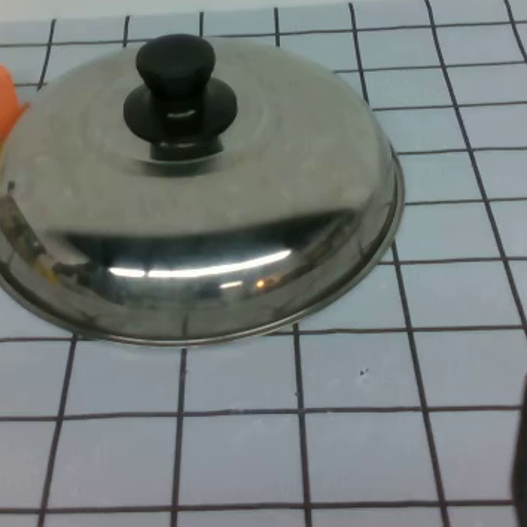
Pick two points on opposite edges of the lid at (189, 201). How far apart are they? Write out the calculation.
True size: about 15.5 cm
Endpoints: (180, 345), (201, 39)
Size in pixels = sqrt((201 - 180)^2 + (345 - 39)^2) = 307 px
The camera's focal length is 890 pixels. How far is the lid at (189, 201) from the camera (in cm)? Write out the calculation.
Distance = focal length * true size / size in pixels = 890 * 15.5 / 307 = 44.9 cm
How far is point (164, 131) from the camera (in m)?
0.448
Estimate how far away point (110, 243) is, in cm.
41.1
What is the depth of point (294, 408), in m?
0.398
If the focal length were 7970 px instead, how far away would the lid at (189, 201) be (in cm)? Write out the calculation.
Distance = focal length * true size / size in pixels = 7970 * 15.5 / 307 = 402.4 cm
